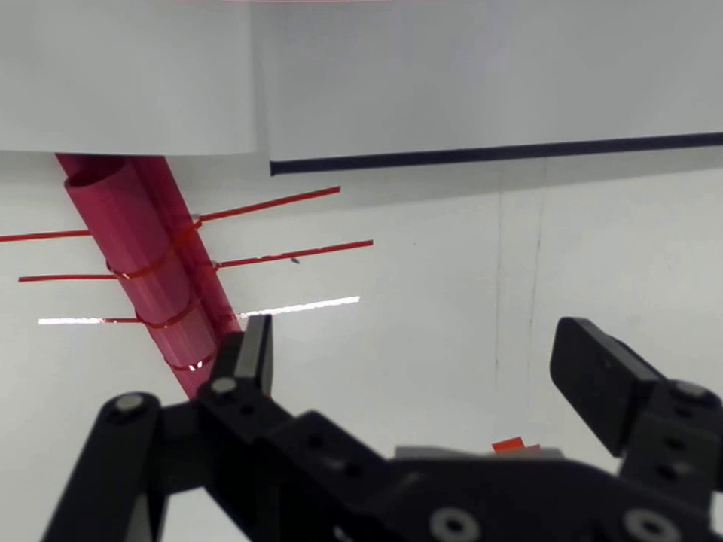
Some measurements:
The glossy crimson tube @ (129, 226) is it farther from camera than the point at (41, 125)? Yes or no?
Yes.

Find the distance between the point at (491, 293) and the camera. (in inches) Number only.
10.3

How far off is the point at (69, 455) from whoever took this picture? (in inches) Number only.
13.3

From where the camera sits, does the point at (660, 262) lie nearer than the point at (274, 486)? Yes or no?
No.

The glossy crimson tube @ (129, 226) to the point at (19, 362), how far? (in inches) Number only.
5.8

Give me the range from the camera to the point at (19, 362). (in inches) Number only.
11.0

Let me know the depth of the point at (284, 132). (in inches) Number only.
6.0

